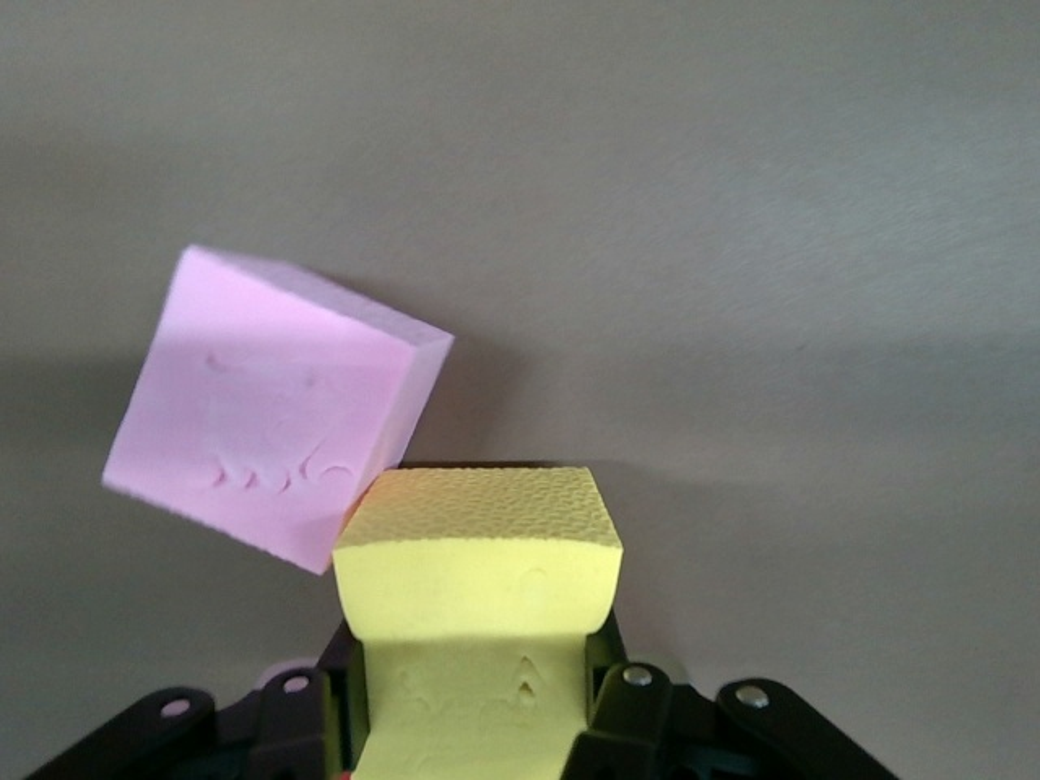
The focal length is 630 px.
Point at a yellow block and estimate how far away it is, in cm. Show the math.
Pixel: (478, 572)
Endpoints: (350, 623), (602, 623)
Apparent size = 602 - 350 = 252 px
True size: about 5.3 cm
Depth = focal length * true size / apparent size = 630 * 5.3 / 252 = 13.2 cm
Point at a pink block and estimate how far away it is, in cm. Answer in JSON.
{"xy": [283, 389], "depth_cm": 15.0}
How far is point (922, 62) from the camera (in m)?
0.192
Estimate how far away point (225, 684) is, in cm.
22.5
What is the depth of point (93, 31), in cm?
19.9
